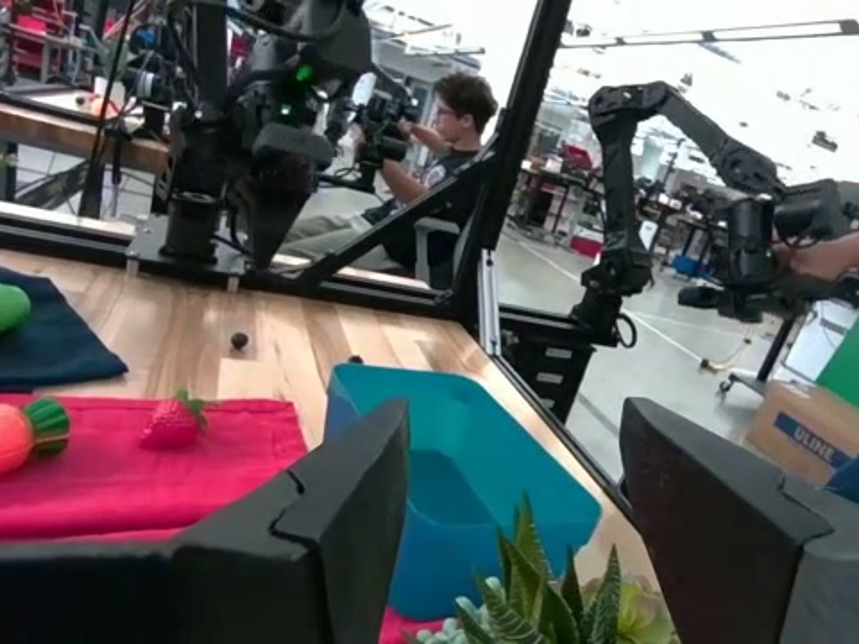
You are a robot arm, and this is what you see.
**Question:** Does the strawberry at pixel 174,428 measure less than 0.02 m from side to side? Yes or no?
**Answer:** no

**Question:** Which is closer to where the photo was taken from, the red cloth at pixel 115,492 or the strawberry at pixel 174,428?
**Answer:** That's the red cloth.

